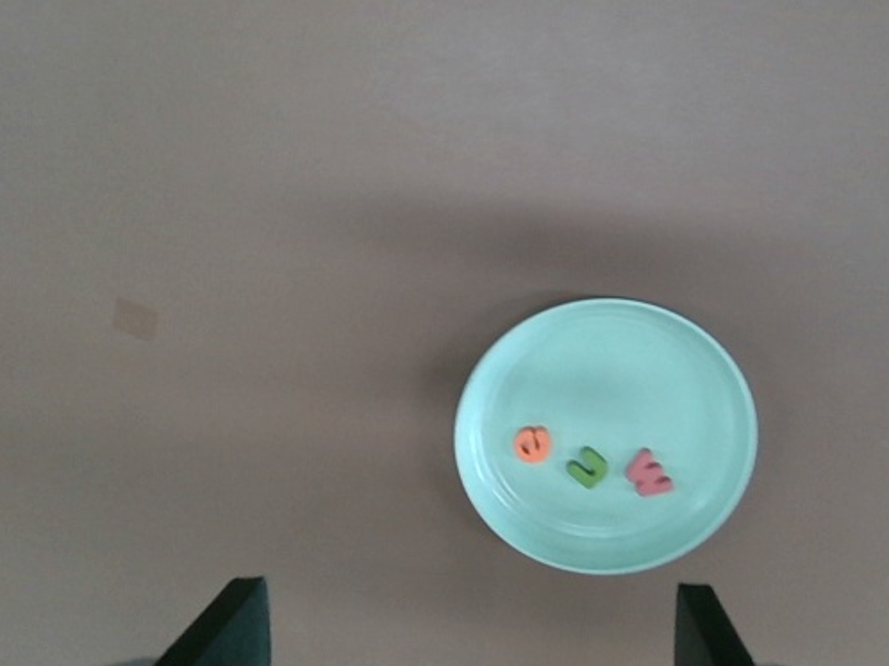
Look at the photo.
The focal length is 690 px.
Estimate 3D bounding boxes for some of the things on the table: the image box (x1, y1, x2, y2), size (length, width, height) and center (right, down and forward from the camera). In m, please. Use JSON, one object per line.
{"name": "turquoise plate", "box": [455, 298, 757, 573], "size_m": [0.193, 0.190, 0.022], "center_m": [0.108, 0.072, 0.461]}

